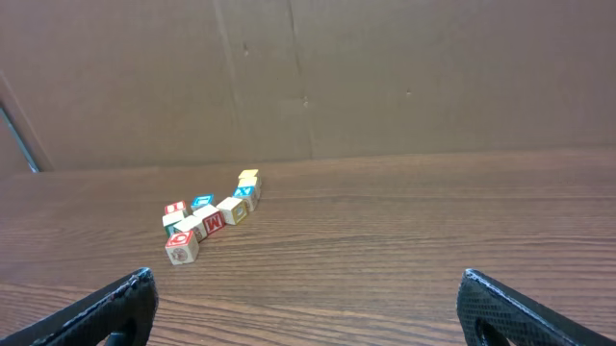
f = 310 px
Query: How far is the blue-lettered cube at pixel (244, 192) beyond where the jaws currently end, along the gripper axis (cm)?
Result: 36.6
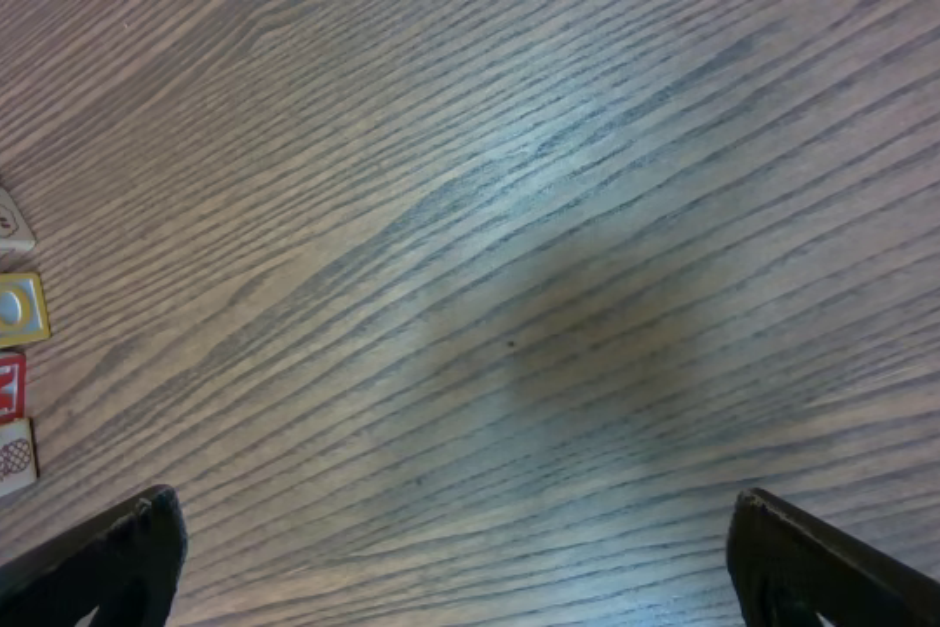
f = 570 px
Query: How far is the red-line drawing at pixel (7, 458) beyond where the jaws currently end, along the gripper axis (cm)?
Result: 12.4
